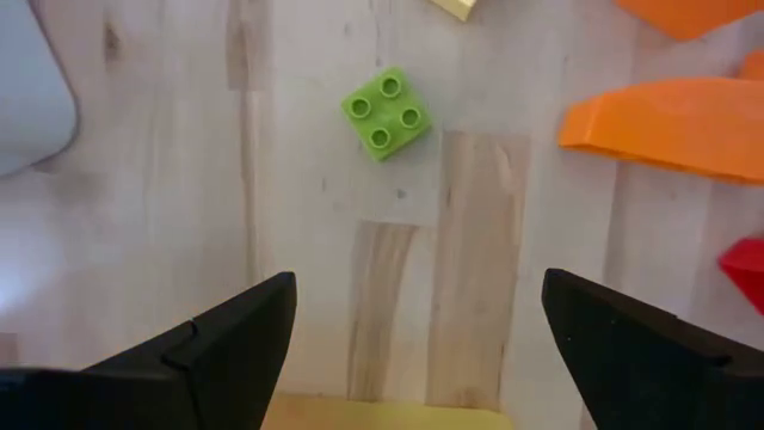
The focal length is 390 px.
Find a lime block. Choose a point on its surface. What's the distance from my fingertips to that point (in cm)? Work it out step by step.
Where the fingertips would meet: pixel (421, 286), depth ≈ 11.0 cm
Lime block: pixel (387, 112), depth ≈ 17.3 cm
Forward = object depth − fingertip depth = 17.3 − 11.0 = 6.3 cm
Right of the fingertips ≈ -0.9 cm
Down from the fingertips ≈ -6.7 cm
Straight-line distance = √(forward² + right² + down²) = √(6.3² + (-0.9)² + (-6.7)²) = 9.2 cm
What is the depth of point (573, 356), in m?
0.093
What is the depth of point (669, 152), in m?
0.157
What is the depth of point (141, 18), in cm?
19.3
